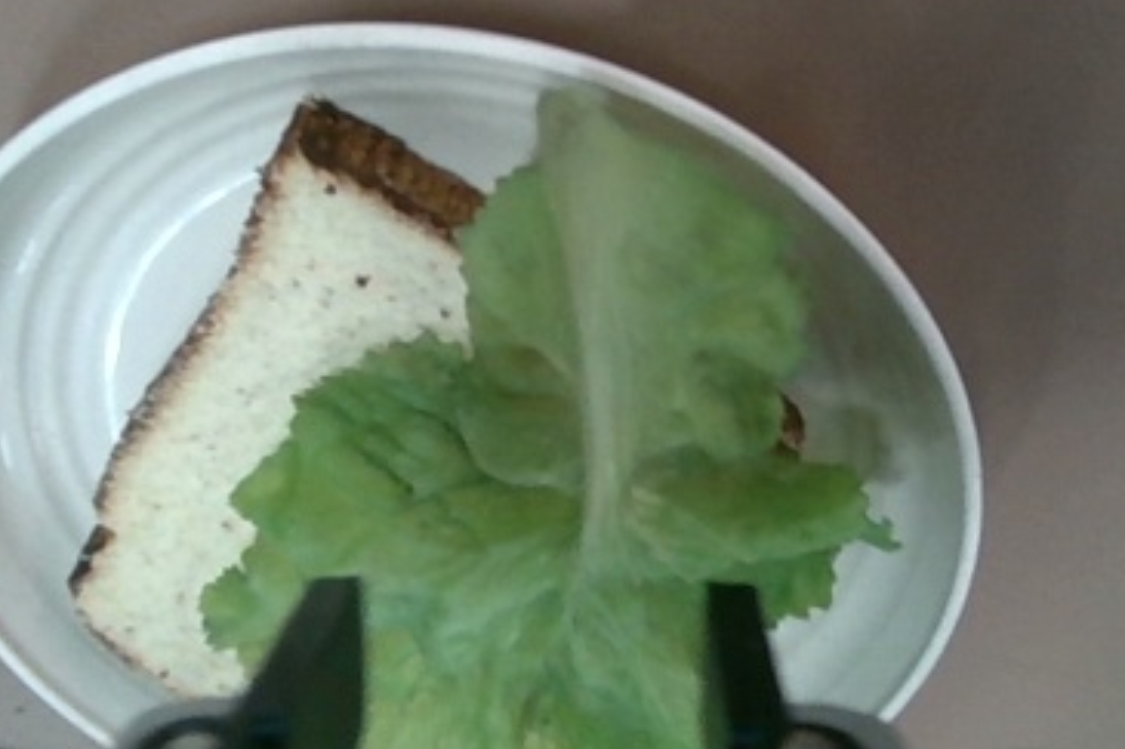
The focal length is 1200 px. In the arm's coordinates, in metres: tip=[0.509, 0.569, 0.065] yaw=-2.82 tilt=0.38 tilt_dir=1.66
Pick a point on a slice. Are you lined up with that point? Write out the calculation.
Slice: pixel (257, 396)
Going straight down, the gripper lands at: (548, 598)
Error right in the picture ~ -0.059 m
Error up in the picture ~ 0.000 m
Picture right, in the arm's axes = (cos(yaw), sin(yaw)) = (cos(-2.82), sin(-2.82)) = (-0.949, -0.316)
Picture up, in the arm's axes = (-sin(yaw), cos(yaw)) = (0.316, -0.949)
Move = error right * picture right + error up * picture up = -0.059 * (-0.949, -0.316) + 0.000 * (0.316, -0.949) = (0.056, 0.019) m
New position = tip + move = (0.509, 0.569) + (0.056, 0.019) = (0.565, 0.588) m
Length of the move = sqrt(0.056**2 + 0.019**2) = 0.059 m
Lined up (within 0.02 m)? 0.059 >= 0.02, so no
